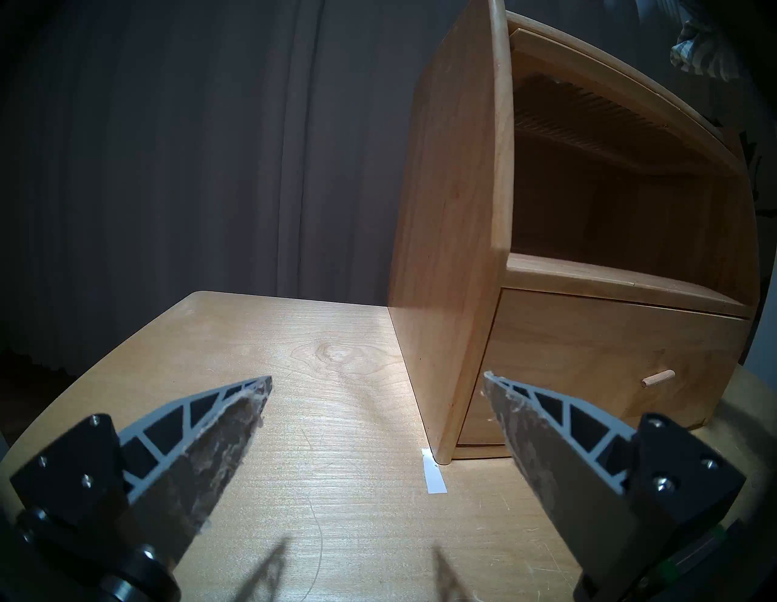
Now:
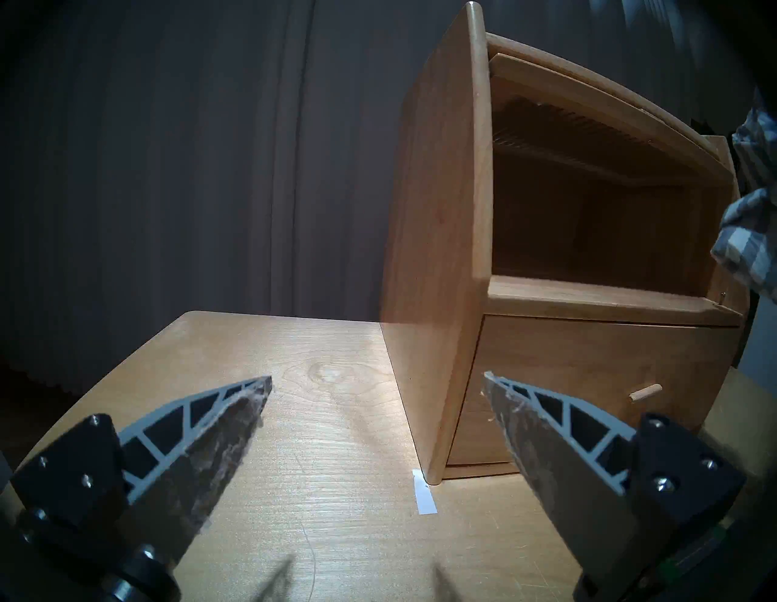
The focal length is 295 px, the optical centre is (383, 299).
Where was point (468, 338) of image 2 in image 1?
[484, 312]
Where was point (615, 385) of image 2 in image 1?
[629, 369]
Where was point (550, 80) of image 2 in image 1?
[569, 58]
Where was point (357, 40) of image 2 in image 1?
[369, 24]
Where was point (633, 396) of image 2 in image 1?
[646, 381]
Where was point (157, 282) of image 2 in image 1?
[163, 265]
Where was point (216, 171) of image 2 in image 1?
[225, 153]
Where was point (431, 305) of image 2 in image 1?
[444, 282]
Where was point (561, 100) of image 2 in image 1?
[580, 78]
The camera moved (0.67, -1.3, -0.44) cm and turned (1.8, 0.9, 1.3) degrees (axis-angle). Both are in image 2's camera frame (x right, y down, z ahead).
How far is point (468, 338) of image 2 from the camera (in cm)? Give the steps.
Match in image 1: (484, 312)
Lens distortion: small
Without the rotation = (484, 312) rotated by (-1.8, -0.9, -1.3) degrees = (479, 319)
Parallax in y = 319 - 338 = -19 px
Pixels from centre = 319 - 299 = 20 px
Depth = (focal length · move down - pixels from centre · move ahead) / parallax = (295 · (-1.3) - 20 · (-0.44)) / (-19) = (-383.5 - (-8.8)) / (-19) = -374.7 / (-19) = 19.7 cm
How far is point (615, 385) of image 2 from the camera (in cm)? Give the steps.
Match in image 1: (629, 369)
Lens distortion: too large to triangulate
Depth ≈ 23.4 cm
